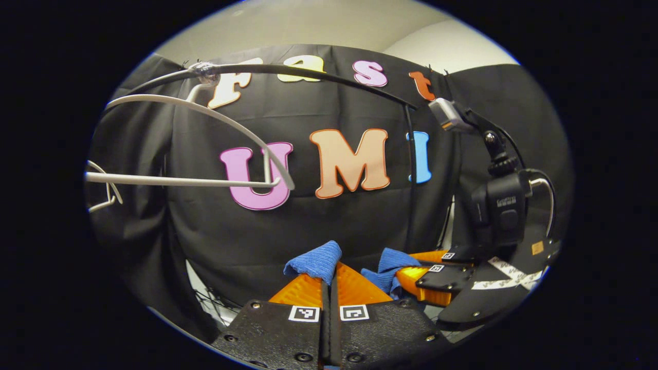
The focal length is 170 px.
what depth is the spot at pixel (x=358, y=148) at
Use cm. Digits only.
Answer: 59.1
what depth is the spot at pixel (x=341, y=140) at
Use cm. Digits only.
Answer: 56.6
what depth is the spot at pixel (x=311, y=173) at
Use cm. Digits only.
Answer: 57.0
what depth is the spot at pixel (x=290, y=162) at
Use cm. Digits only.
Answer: 55.4
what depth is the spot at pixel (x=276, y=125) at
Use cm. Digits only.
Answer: 53.7
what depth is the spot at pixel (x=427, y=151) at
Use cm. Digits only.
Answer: 67.5
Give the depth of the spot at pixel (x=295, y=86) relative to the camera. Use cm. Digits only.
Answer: 52.8
